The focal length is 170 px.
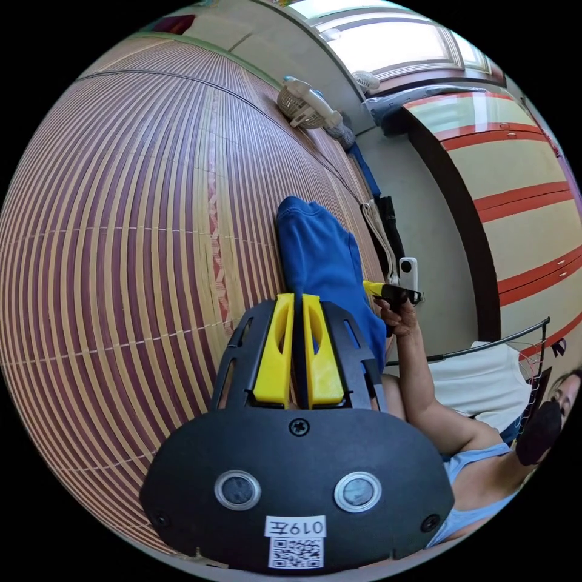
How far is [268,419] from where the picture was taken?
0.048m

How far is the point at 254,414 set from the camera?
4.9cm

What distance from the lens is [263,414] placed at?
0.049m

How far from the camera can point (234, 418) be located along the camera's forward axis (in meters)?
0.048

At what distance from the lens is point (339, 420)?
0.047m

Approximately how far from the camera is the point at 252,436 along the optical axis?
4.3 cm

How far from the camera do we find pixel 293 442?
4.2cm
